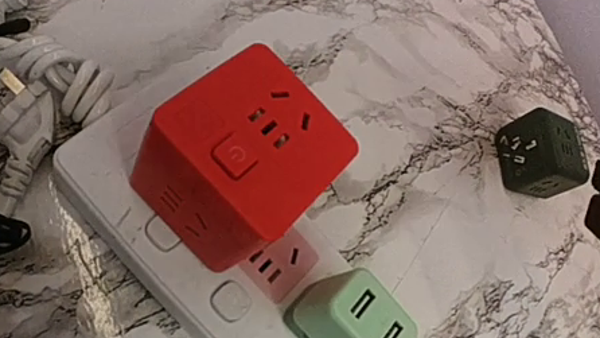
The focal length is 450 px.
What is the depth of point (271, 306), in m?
0.203
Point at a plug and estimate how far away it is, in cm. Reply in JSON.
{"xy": [347, 317], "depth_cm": 16.6}
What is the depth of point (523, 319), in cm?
31.1
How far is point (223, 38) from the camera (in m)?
0.269
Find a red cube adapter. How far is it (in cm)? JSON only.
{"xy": [242, 150], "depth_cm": 14.8}
